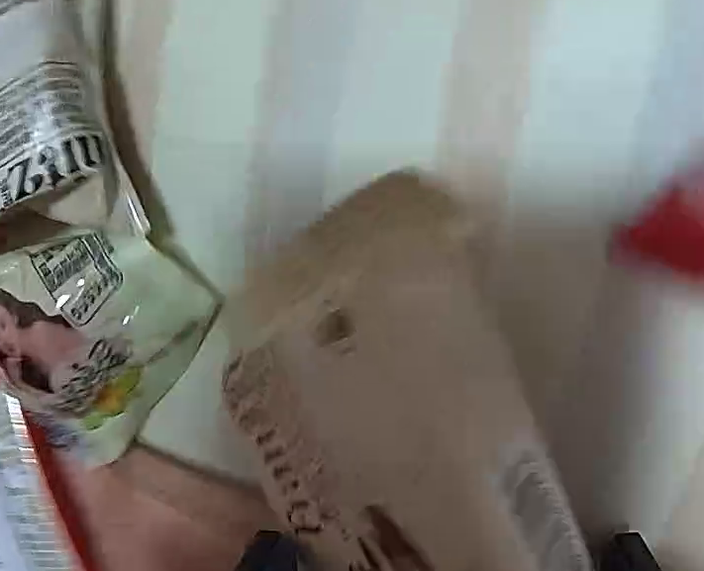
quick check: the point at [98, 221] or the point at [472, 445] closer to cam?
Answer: the point at [472, 445]
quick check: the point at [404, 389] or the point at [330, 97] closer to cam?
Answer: the point at [404, 389]
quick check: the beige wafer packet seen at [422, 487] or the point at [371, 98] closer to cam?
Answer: the beige wafer packet seen at [422, 487]
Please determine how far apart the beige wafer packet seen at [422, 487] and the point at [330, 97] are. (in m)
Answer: about 0.07 m
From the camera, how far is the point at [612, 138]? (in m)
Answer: about 0.09 m
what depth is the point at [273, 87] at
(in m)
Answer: about 0.11 m
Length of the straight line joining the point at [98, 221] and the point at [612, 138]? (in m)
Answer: about 0.10 m
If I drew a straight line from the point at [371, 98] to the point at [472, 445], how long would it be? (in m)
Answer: about 0.06 m
